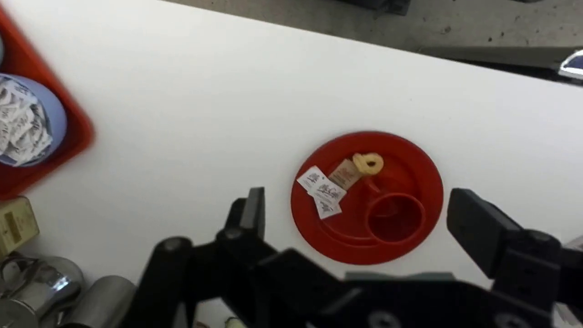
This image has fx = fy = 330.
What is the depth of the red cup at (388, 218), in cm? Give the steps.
Actual span ≈ 9.6 cm
Endpoints: (380, 242), (399, 192)
Apparent span = √((399 - 380)² + (242 - 192)²) = 53 px
Distance = focal length × actual span / apparent span = 330 × 9.6 / 53 = 59.8 cm
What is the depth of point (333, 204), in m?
0.59
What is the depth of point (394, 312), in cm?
7.5
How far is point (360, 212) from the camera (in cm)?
60.3
